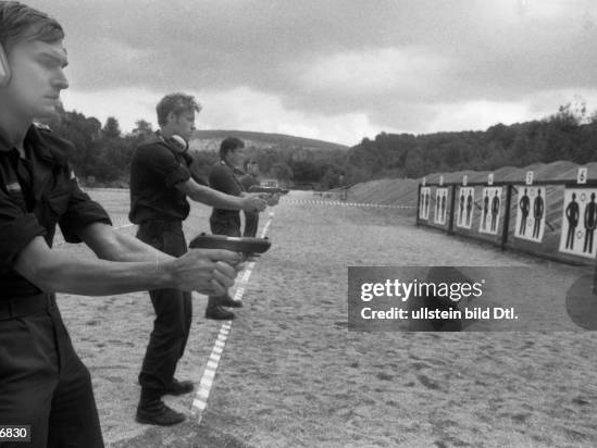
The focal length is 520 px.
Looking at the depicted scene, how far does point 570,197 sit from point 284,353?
7619 millimetres

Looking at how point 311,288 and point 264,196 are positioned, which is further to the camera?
point 311,288

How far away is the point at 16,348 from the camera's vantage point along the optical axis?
1448mm

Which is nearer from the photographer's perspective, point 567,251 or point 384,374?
point 384,374

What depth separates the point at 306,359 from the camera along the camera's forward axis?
466 centimetres

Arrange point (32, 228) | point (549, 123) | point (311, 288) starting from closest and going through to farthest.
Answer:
point (32, 228), point (311, 288), point (549, 123)

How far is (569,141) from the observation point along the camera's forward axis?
112 ft

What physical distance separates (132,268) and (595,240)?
9.86 m

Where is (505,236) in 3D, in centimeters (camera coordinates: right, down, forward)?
(521, 32, 1321)

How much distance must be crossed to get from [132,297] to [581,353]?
5.20 metres

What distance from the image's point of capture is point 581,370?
15.1 ft

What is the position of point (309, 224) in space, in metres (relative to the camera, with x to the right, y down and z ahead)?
(0.42, 0.02, 20.25)

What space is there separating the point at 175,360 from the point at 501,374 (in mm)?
2793

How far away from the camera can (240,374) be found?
415 cm

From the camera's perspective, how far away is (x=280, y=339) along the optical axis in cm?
521

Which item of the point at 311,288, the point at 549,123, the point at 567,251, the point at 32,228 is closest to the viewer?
the point at 32,228

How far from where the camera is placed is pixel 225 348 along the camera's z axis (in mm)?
4788

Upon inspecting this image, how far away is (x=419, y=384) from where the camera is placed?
412cm

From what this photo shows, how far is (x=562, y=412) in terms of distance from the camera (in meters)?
3.70

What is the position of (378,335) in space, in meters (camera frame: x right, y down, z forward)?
(0.86, 1.19, 5.55)

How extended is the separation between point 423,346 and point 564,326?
7.00 feet

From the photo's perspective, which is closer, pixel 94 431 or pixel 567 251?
pixel 94 431

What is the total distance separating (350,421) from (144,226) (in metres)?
1.87
